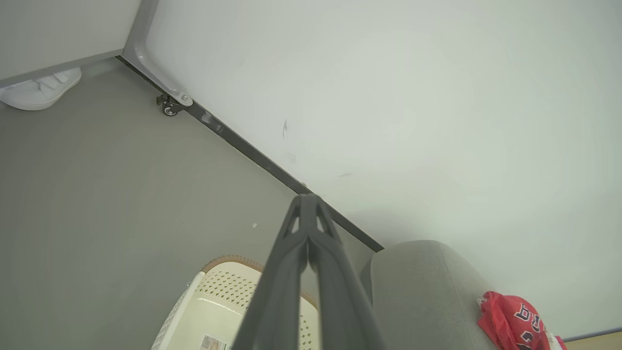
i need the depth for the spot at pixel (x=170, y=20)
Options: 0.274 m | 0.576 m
0.576 m

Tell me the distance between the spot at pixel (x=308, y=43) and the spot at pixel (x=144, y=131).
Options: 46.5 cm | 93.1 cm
46.5 cm

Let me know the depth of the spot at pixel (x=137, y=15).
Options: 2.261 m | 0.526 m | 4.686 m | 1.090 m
0.526 m

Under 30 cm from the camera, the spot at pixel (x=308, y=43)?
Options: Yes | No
No

